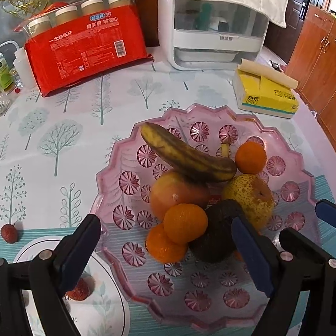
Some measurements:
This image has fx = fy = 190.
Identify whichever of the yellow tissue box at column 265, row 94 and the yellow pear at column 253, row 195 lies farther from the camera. yellow tissue box
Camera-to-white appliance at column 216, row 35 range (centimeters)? 31.2
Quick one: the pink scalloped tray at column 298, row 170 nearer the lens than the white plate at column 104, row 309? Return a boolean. false
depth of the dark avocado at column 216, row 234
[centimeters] 16.6
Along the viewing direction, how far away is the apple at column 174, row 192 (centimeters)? 19.1
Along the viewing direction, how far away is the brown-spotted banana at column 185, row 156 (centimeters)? 18.4
